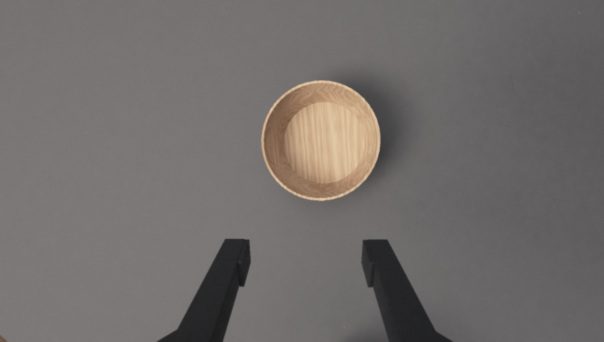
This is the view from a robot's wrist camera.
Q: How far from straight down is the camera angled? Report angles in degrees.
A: 10
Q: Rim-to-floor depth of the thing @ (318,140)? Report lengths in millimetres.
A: 27
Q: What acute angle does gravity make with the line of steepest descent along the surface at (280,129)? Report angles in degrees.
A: 21
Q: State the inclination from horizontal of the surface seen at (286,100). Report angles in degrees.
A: 75
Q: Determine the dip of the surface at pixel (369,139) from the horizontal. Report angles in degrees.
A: 70
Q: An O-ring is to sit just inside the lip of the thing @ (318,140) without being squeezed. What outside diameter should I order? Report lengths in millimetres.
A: 82
